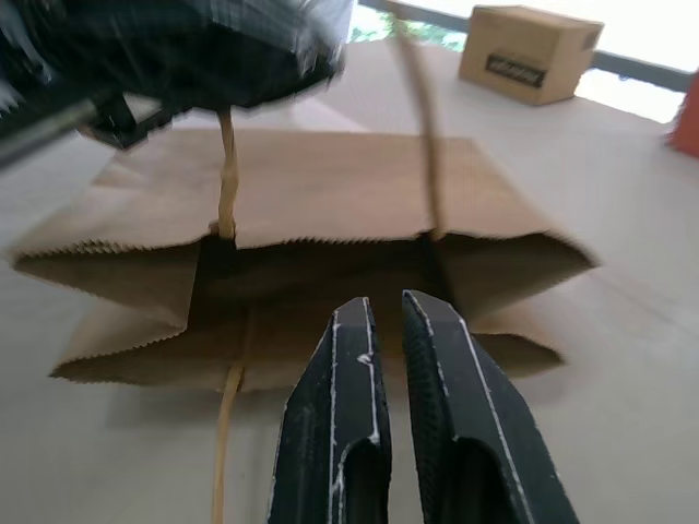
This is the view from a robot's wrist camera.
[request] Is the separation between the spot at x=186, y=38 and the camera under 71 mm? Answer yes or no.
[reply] no
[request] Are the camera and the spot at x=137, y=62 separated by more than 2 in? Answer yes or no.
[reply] yes
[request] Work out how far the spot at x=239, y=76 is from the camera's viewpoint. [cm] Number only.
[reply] 9.6
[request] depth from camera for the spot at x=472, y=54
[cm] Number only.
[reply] 57.6
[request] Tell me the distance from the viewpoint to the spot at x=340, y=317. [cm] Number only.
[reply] 8.1
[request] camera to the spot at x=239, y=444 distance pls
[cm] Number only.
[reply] 15.9
